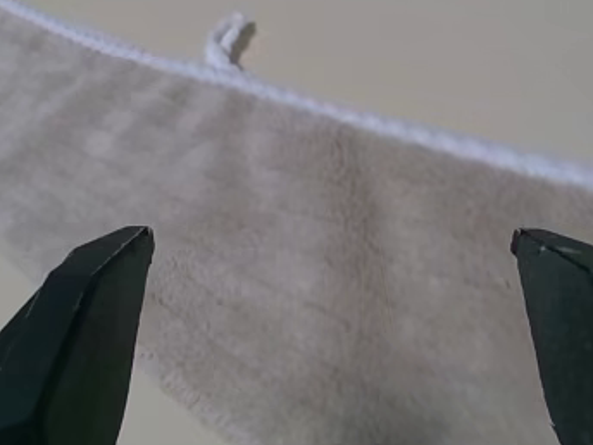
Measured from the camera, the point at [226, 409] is 196 millimetres away.
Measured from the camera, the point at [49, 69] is 356 millimetres away.
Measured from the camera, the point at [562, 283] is 108 millimetres away.
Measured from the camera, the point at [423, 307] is 195 millimetres away.
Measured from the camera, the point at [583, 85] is 227 millimetres away.
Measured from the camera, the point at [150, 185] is 260 millimetres away.
